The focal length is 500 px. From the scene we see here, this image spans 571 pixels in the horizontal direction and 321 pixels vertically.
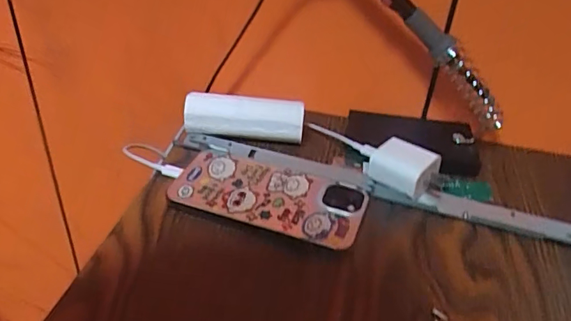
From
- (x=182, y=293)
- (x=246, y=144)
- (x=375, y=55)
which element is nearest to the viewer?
(x=182, y=293)

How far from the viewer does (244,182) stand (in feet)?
1.266

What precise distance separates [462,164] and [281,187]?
0.150 metres

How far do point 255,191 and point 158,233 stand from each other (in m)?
0.078

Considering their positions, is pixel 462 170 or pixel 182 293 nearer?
pixel 182 293

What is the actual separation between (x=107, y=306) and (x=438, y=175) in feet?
0.830

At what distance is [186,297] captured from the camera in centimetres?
31.1

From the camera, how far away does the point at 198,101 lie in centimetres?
42.6

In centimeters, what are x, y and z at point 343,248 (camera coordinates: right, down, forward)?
(4.0, 6.0, 33.7)

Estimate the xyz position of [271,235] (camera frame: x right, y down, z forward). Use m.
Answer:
(-0.010, 0.052, 0.346)

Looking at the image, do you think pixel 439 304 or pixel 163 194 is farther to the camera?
pixel 163 194

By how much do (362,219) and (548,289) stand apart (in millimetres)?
130

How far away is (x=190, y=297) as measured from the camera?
12.24 inches

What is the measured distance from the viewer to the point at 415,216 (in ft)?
1.245

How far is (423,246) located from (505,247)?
59mm

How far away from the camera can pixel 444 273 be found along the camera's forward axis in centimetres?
33.5

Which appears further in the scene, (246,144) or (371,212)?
(246,144)

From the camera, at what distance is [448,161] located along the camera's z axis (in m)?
0.393

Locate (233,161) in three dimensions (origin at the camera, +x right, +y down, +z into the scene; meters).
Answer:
(-0.043, 0.001, 0.408)

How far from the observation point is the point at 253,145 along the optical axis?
0.438 m

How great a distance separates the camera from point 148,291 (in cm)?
31.4

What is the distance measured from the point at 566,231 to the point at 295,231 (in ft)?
0.645

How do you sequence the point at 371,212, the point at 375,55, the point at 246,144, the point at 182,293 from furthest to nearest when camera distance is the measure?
the point at 375,55, the point at 246,144, the point at 371,212, the point at 182,293
